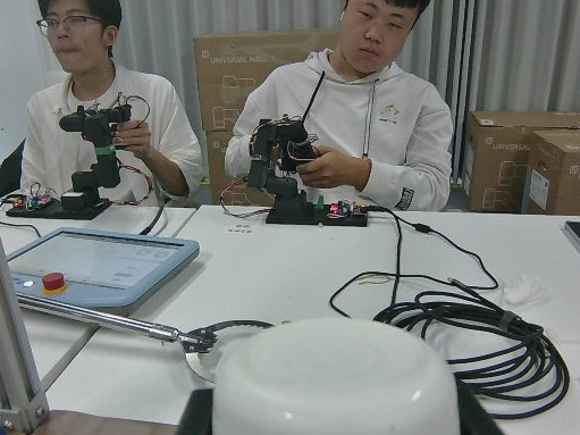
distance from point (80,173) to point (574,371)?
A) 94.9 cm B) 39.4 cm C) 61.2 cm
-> A
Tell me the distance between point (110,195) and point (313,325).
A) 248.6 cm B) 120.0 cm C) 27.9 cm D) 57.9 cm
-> B
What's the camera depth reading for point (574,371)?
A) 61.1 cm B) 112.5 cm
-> A
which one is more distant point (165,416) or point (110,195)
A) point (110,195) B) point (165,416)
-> A
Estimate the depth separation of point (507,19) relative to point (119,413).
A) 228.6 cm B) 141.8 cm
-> A
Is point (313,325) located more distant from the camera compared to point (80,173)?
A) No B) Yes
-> A
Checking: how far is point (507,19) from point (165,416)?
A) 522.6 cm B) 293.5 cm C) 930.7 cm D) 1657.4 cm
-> B
